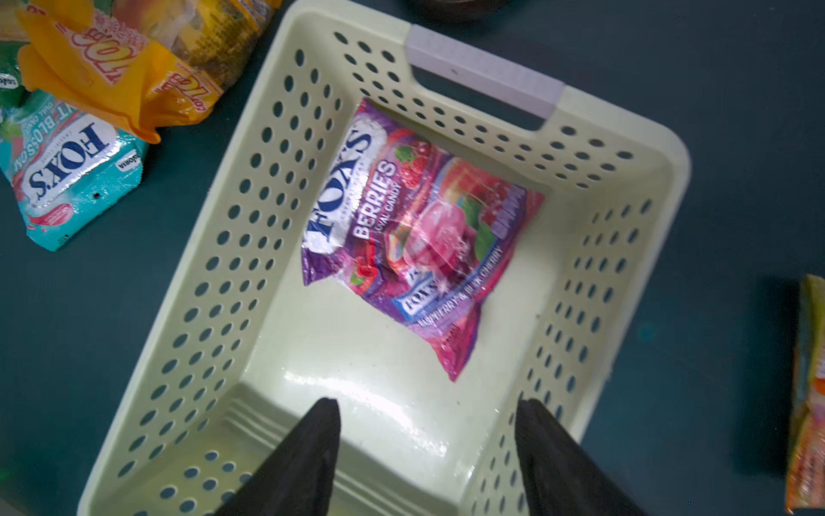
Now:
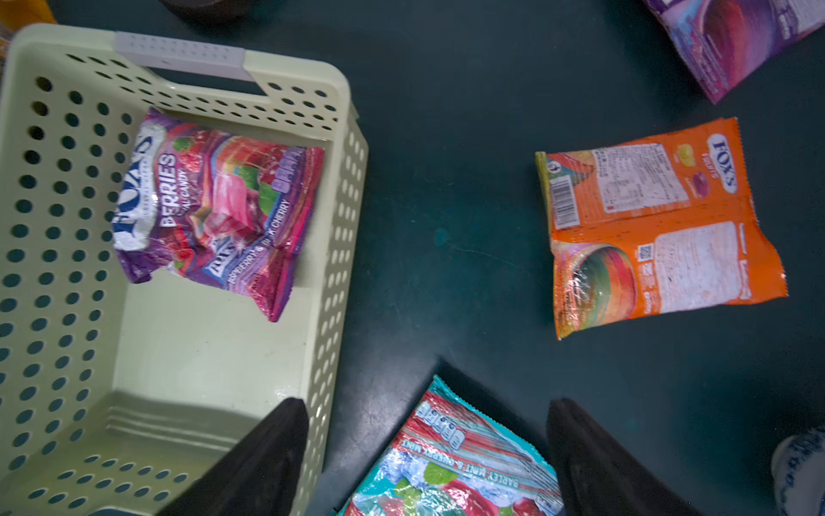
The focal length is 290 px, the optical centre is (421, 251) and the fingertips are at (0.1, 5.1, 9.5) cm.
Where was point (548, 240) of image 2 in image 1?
[790, 382]
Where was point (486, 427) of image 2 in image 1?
out of view
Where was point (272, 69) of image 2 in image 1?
[591, 116]
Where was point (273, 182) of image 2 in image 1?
[492, 224]
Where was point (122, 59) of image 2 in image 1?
[397, 53]
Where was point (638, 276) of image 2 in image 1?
out of view
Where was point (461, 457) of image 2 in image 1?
out of view
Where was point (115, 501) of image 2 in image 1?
out of view
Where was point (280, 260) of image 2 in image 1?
[472, 312]
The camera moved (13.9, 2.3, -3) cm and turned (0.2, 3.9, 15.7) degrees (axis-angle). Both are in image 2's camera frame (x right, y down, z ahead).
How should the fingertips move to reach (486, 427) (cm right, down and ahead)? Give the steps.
Match in image 1: out of view, so can't triangulate
Estimated depth ≈ 22.4 cm
Right of the camera ≈ 5.0 cm
Down from the camera ≈ 12.7 cm
Offset = (right, down, depth) - fingertips = (5.0, 12.7, 22.4) - (0.1, 5.1, 9.5) = (4.9, 7.6, 12.9) cm
Would closing now pinch that exact spot? no
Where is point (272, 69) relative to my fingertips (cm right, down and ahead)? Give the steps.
Match in image 1: (591, 116)
Lens distortion: small
Corrected for the turn = (591, 116) rotated by (-0.2, -3.9, -15.7) degrees = (525, 85)
Disparity in x = 525 - 272 = 253 px
Pixels from centre = 525 - 421 = 104 px
Depth = (focal length · move right - pixels from centre · move ahead) / disparity = (290 · 13.9 - 104 · (-3)) / 253 = (4031 - (-312)) / 253 = 4343 / 253 = 17.2 cm
Right of the camera ≈ -8.9 cm
Down from the camera ≈ -10.2 cm
Offset = (right, down, depth) - fingertips = (-8.9, -10.2, 17.2) - (0.1, 5.1, 9.5) = (-9.0, -15.3, 7.7) cm
Would closing now pinch that exact spot? no
